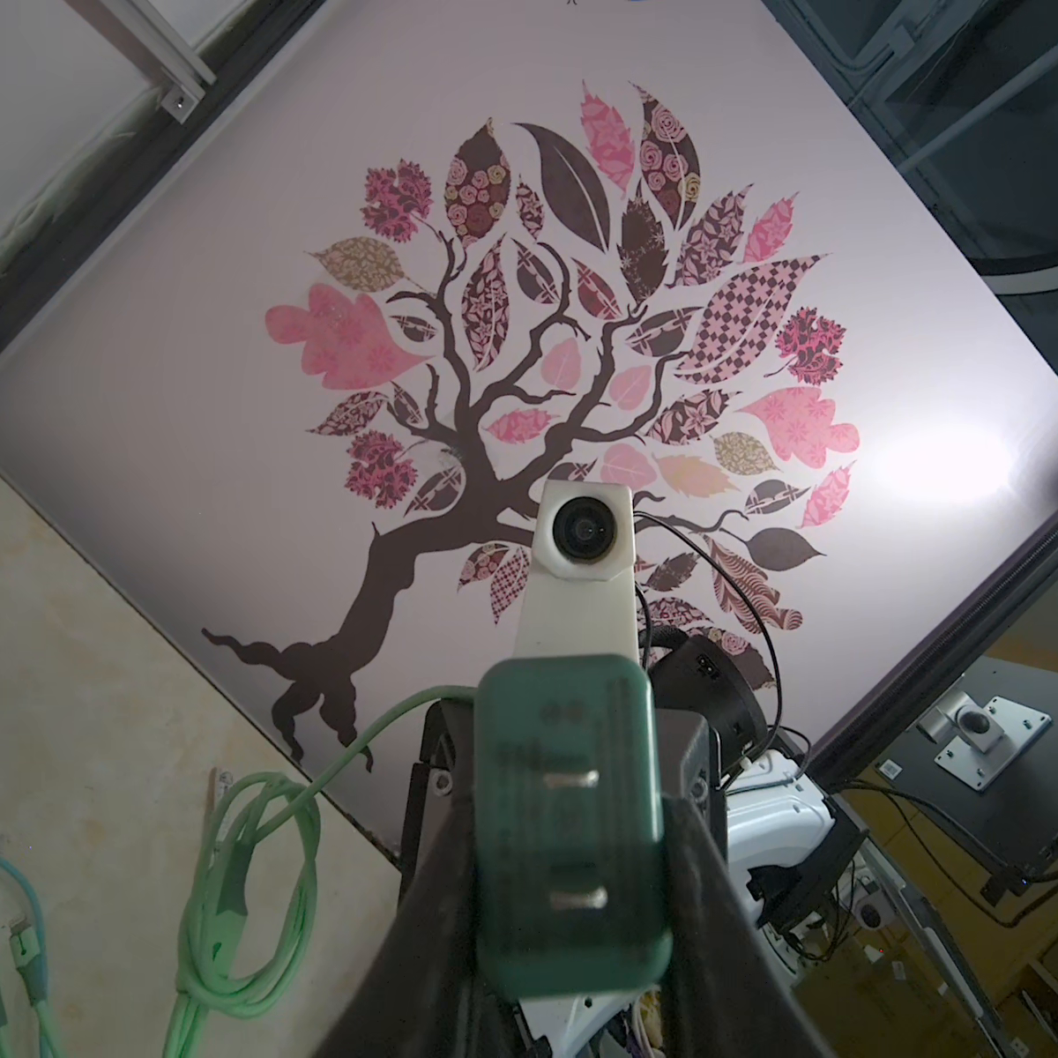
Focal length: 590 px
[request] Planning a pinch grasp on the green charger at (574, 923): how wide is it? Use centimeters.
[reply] 2.6 cm
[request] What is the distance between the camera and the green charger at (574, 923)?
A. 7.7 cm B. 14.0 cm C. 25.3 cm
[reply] A
